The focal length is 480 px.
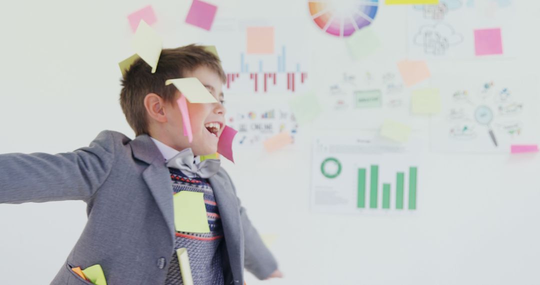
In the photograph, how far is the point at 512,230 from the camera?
1.44 metres

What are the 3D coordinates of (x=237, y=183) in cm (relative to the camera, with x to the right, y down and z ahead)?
(-10, 13, 152)

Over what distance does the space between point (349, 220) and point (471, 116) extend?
487 mm

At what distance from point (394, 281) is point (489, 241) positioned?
309 mm

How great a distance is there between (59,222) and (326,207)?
871 millimetres

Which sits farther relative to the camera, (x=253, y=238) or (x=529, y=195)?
(x=529, y=195)

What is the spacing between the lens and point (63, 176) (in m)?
0.75

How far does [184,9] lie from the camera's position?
1.55m

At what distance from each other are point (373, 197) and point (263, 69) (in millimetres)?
525

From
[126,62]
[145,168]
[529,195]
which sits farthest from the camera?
[529,195]

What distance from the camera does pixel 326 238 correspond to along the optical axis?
1.49 meters

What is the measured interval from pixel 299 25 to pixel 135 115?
0.68 metres

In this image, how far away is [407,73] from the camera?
4.84 feet

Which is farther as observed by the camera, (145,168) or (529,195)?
(529,195)

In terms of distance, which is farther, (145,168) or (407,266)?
(407,266)

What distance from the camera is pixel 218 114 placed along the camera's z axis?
1.03 metres

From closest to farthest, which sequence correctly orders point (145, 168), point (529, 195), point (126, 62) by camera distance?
point (145, 168)
point (126, 62)
point (529, 195)

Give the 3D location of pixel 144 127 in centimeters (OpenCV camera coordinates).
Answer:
(-27, -3, 103)

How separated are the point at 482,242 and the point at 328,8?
85cm

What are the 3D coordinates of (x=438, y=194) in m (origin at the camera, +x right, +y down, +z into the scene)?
(0.51, 0.16, 1.46)

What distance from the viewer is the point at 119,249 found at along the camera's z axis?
0.84 metres

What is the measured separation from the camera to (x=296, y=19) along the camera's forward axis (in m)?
1.51

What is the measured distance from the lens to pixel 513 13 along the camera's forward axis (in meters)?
1.45
